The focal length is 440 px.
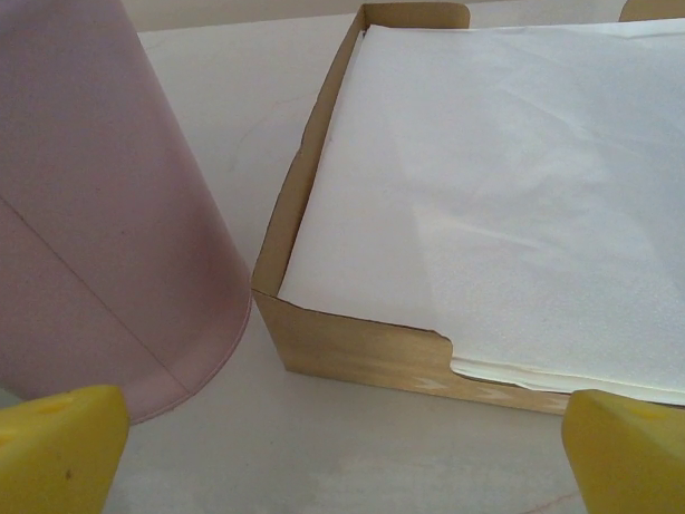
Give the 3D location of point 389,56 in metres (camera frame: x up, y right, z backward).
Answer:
(0.107, 0.025, -0.232)

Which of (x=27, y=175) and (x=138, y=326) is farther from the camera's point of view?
(x=138, y=326)

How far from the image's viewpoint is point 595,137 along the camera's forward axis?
186 millimetres

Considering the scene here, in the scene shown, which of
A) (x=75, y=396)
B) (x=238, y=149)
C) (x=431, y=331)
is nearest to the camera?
(x=75, y=396)

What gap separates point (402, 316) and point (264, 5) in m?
0.374

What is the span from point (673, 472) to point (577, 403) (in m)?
0.025

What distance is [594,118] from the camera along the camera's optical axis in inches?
7.70

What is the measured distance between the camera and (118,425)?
9.2 cm

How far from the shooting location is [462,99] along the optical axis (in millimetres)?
207

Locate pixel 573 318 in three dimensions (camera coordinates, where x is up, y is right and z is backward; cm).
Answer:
(-1.8, 6.9, -13.0)

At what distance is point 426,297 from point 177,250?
0.079 meters

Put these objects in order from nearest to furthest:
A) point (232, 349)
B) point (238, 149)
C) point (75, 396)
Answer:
1. point (75, 396)
2. point (232, 349)
3. point (238, 149)

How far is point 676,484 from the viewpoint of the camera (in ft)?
0.213

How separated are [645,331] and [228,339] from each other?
5.67 inches

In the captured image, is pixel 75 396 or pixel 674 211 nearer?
pixel 75 396

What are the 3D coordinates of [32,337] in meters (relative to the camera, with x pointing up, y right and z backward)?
(-0.022, -0.083, -0.116)

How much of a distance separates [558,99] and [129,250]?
197 millimetres

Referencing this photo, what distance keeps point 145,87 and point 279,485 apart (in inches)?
5.20

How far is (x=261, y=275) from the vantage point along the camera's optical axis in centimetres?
14.0

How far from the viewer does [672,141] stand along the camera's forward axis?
184 mm

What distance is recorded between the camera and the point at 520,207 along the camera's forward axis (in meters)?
0.159

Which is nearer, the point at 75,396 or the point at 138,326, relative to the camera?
the point at 75,396

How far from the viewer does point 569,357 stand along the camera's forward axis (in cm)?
12.6
